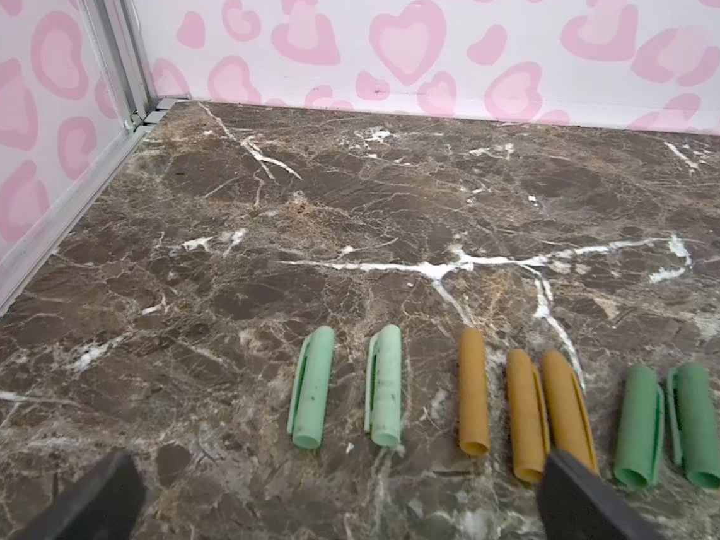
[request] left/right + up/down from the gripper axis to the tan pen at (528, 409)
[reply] right 0.091 metres, down 0.073 metres
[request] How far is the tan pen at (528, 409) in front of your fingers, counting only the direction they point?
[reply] 0.080 metres
